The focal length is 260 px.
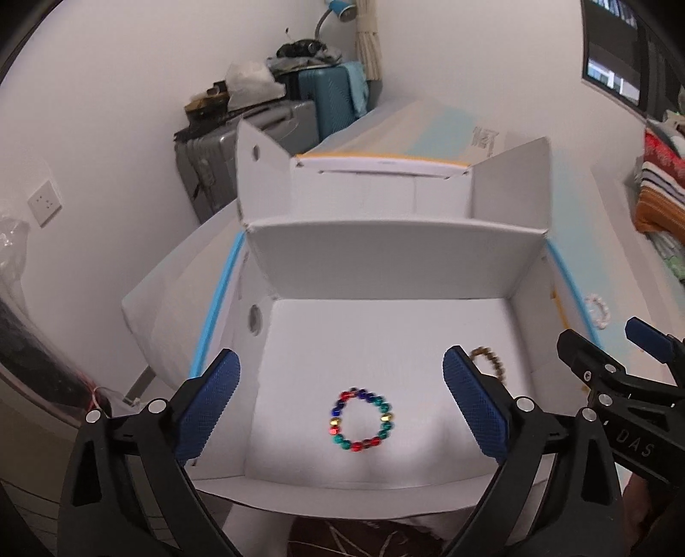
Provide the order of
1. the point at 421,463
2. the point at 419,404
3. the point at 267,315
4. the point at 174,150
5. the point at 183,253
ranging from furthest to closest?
the point at 174,150
the point at 183,253
the point at 267,315
the point at 419,404
the point at 421,463

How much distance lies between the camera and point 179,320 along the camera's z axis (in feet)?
1.042

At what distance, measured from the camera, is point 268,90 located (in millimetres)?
631

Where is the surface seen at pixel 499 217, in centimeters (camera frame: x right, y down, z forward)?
(24.4, -9.9, 34.1)

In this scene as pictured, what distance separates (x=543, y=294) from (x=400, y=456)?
0.231 metres

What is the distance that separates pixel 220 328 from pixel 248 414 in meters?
0.105

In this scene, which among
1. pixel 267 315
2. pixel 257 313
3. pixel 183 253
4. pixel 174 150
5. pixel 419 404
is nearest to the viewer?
pixel 419 404

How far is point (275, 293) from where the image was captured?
1.063 feet

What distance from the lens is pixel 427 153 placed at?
0.692 meters

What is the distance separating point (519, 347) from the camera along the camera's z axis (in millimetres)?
265

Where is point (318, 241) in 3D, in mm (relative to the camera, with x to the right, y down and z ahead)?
(-22, -40, 257)

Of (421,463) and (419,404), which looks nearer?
(421,463)

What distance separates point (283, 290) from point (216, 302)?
131 mm

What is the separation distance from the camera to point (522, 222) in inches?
10.89

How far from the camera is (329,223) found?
0.241 metres

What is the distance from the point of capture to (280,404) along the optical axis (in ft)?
0.816

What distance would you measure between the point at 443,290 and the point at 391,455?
0.655 ft

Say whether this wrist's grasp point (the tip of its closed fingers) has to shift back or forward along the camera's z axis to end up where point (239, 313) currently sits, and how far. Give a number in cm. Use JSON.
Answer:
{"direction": "forward", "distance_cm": 9.9}

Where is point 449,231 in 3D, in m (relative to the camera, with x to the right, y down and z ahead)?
(0.107, -0.050, 0.240)

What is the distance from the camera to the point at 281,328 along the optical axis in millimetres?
307

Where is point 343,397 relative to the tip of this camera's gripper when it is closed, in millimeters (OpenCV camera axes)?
(4, 81, 115)

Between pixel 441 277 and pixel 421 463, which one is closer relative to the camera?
pixel 421 463

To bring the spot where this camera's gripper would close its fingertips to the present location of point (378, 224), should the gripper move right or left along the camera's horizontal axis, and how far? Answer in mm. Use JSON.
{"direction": "right", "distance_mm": 36}

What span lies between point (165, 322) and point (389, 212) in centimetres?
40.8

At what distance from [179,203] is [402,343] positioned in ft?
2.694

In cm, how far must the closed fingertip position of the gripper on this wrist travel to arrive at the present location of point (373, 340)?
16.8

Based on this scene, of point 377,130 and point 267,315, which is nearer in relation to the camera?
point 267,315
